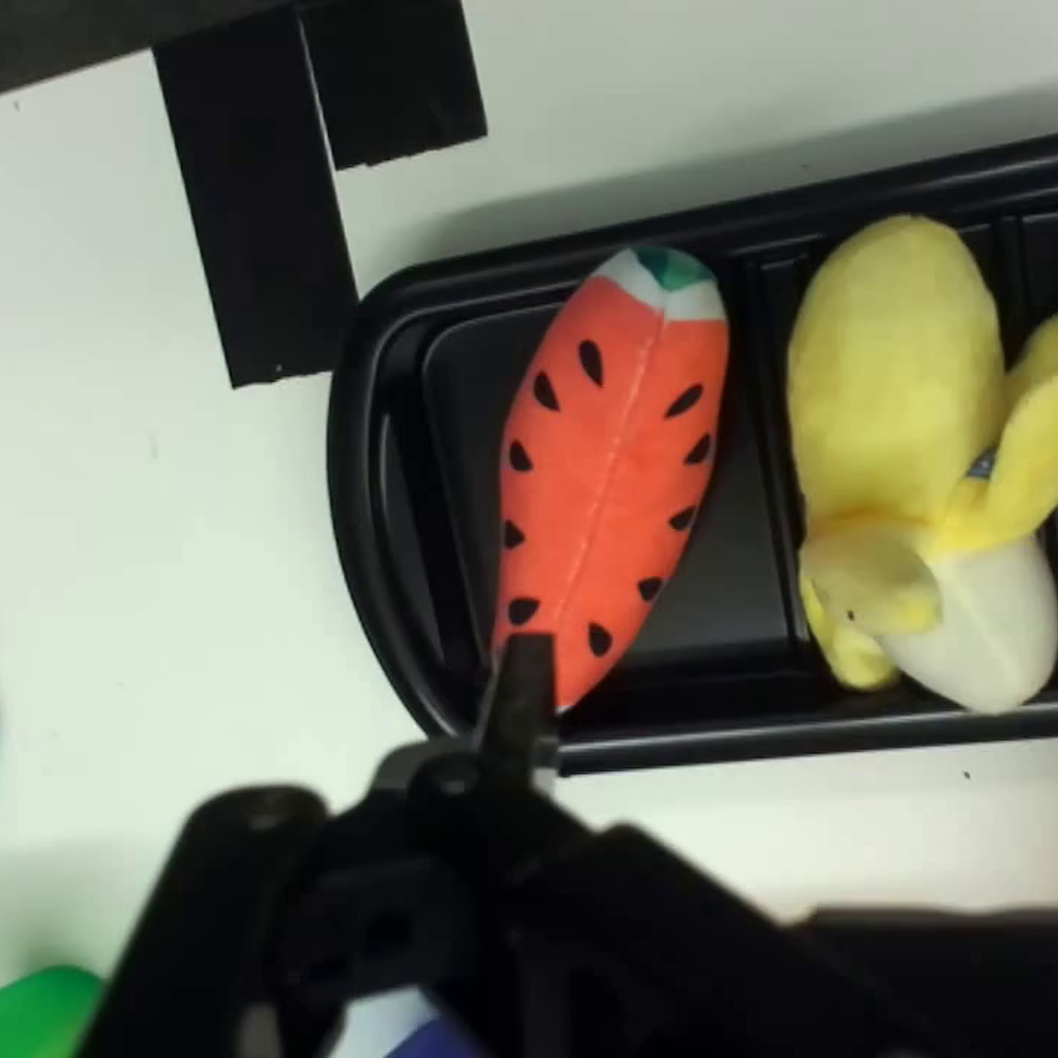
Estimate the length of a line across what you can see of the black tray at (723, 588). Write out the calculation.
Actual size ≈ 15.5 cm
Opposite edges: (765, 195), (876, 749)
Size in the image = √((876 − 765)² + (749 − 195)²) = 565 px
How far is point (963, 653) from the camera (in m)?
0.266
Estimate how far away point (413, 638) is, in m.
0.329
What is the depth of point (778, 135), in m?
0.301
